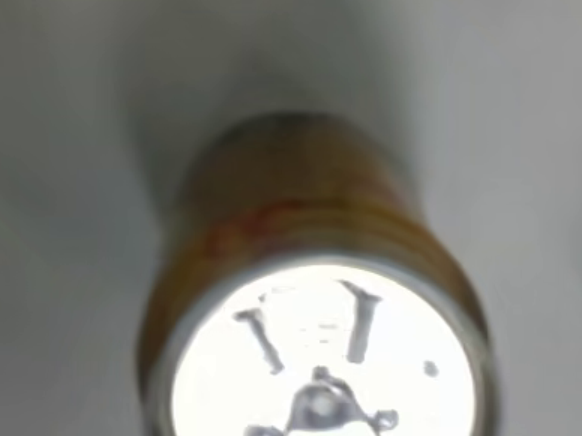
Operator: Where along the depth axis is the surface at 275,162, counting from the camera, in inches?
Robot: Its depth is about 7.0 inches.
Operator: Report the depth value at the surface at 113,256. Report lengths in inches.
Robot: About 9.2 inches from the camera.
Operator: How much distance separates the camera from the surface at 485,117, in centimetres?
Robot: About 22.8 centimetres.
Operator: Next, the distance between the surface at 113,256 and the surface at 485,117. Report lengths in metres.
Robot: I'd say 0.100 metres.
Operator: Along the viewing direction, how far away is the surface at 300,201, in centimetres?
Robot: It's about 15.3 centimetres away.
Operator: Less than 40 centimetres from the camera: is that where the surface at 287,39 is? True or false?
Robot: True
